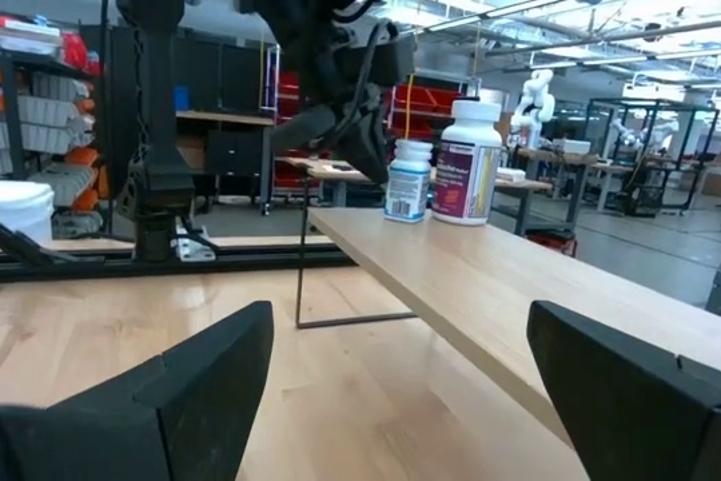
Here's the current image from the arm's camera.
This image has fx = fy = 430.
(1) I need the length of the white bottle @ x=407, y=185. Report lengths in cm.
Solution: 8.2
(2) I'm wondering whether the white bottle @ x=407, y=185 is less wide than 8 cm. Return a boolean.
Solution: True
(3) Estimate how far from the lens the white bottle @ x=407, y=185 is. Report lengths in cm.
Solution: 43.8
